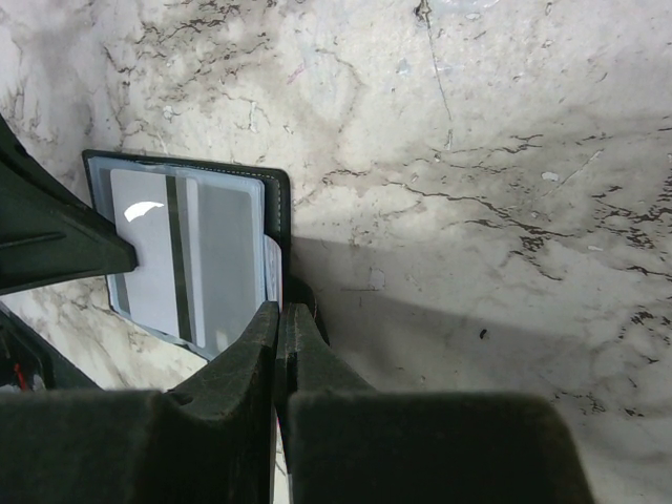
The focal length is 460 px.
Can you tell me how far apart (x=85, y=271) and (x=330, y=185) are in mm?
144

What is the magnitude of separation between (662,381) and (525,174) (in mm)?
60

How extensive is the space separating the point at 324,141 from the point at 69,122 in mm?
206

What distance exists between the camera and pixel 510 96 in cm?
12.0

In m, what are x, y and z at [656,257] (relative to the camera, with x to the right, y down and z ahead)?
(0.074, 0.001, 0.109)

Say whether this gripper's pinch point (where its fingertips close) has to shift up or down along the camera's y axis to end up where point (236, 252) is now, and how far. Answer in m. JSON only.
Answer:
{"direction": "up", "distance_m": 0.019}

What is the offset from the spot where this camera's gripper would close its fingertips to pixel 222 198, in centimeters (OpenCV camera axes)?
(-3.2, -4.2, 4.3)

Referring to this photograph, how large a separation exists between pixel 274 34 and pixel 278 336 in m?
0.110

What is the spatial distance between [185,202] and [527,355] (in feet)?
0.502

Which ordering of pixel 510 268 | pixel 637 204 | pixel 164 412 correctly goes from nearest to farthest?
pixel 164 412 < pixel 637 204 < pixel 510 268

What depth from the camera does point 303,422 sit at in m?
0.033

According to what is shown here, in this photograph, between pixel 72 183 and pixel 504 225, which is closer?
pixel 504 225

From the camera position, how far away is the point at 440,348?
15.0 centimetres

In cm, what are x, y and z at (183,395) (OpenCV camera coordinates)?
(-2.5, 2.4, 7.4)

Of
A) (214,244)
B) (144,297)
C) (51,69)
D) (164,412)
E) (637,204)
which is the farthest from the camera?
(51,69)

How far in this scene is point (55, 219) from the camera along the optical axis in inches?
8.35

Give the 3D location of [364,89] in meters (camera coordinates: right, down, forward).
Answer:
(0.009, -0.051, 0.144)

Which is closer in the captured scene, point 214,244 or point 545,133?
point 545,133

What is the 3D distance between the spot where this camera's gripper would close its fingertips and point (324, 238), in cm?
3.4

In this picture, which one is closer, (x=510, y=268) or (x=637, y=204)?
(x=637, y=204)

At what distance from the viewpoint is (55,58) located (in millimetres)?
269

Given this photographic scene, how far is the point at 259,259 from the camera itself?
18.7 centimetres

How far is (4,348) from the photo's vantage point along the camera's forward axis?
45.5 centimetres

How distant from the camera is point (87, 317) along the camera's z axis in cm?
33.3

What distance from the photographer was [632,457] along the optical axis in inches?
4.80

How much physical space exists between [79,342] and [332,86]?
321 millimetres

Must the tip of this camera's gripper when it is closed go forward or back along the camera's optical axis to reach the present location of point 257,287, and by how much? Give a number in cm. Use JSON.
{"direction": "forward", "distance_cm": 4.3}
